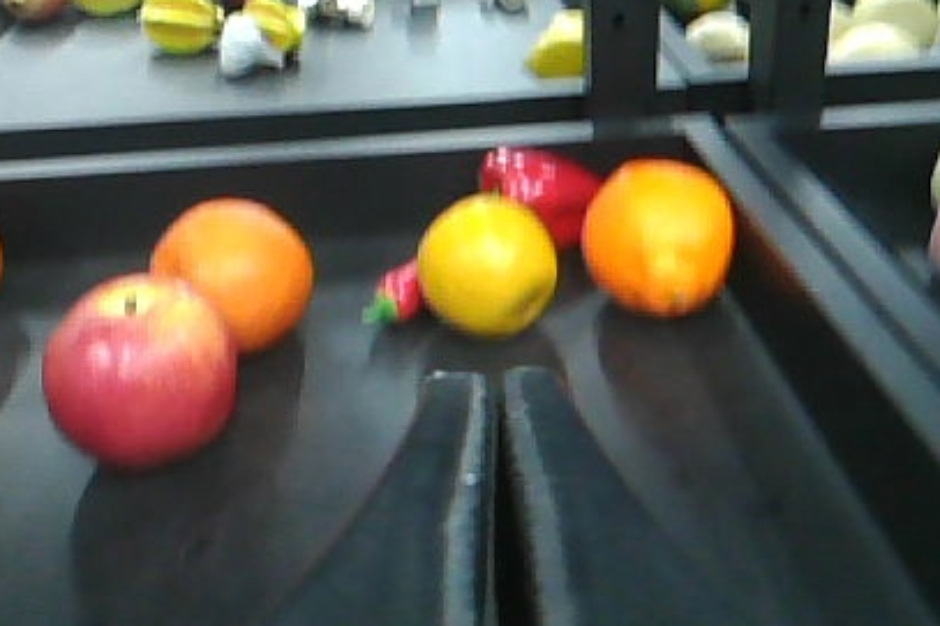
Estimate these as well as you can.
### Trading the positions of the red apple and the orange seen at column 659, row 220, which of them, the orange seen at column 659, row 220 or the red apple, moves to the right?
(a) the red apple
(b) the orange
a

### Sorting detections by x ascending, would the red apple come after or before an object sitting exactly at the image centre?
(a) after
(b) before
b

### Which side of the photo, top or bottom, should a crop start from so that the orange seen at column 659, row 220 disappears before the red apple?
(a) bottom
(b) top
b

